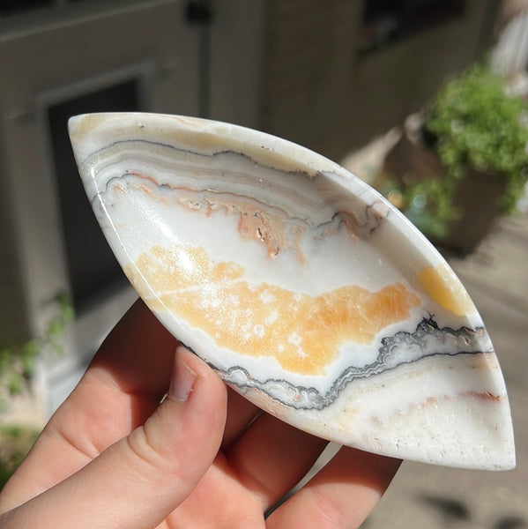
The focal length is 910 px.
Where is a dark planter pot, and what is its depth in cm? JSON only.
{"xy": [464, 197], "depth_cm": 223.1}
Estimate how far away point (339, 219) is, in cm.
113.5
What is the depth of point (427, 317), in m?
1.130
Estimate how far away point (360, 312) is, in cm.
116.2
